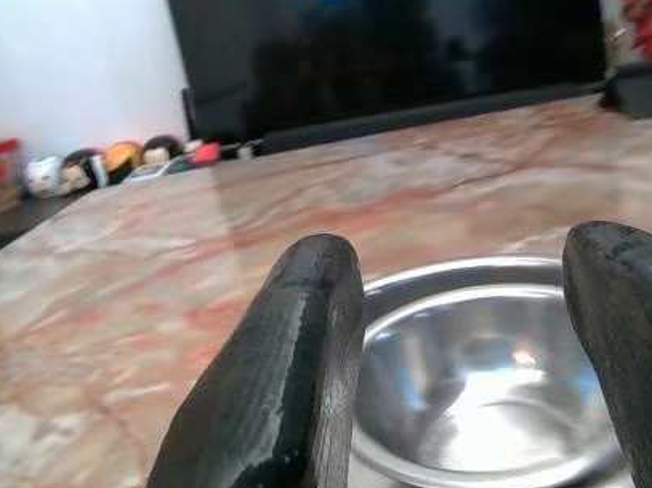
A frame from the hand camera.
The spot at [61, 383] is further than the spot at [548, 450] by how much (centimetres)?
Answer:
17.2 cm
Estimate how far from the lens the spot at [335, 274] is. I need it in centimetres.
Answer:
8.3 cm
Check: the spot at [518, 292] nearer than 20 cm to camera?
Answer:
no
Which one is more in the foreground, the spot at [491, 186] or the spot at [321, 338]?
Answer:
the spot at [321, 338]
